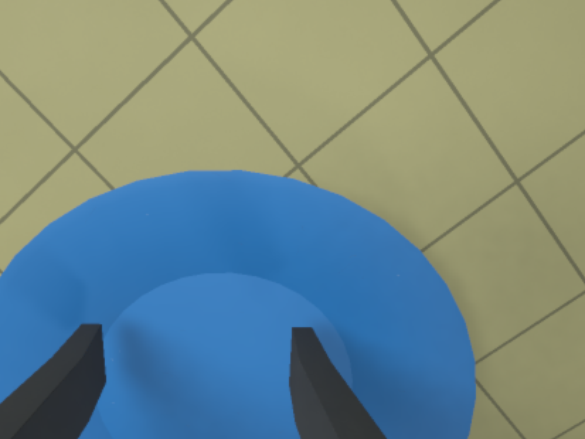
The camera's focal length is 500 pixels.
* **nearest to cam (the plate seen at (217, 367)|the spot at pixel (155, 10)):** the spot at pixel (155, 10)
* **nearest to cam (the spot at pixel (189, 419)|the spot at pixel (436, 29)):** the spot at pixel (436, 29)
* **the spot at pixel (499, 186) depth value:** 14.1 cm
